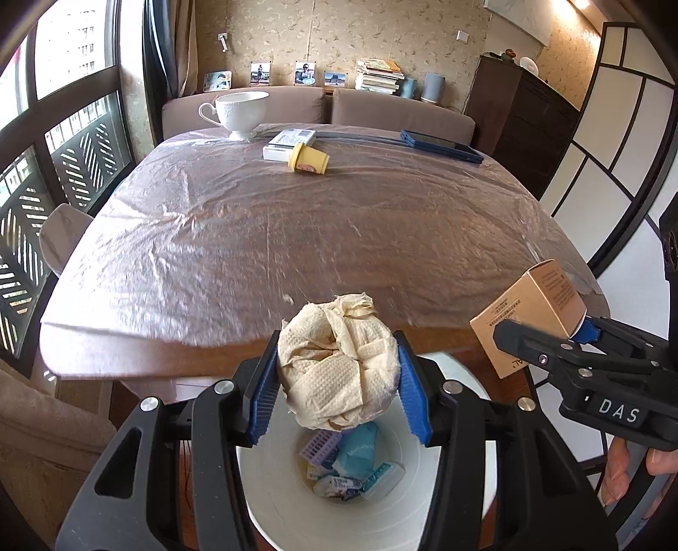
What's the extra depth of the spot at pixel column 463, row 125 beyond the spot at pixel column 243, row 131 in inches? 38 in
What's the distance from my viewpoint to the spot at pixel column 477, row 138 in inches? 56 in
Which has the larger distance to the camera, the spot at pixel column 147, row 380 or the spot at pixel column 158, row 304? the spot at pixel column 158, row 304
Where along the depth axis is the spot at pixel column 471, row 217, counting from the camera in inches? 11 in
